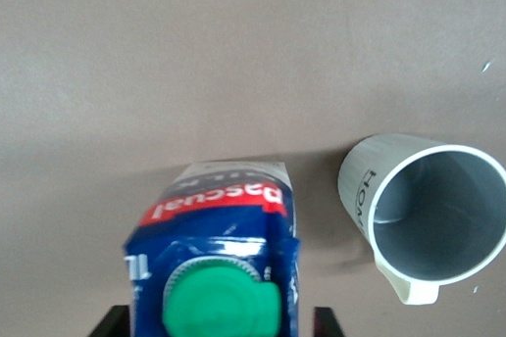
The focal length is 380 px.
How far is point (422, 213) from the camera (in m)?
0.294
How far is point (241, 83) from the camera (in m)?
0.286
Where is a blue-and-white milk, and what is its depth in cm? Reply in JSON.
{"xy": [217, 291], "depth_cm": 11.4}
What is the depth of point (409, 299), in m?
0.237
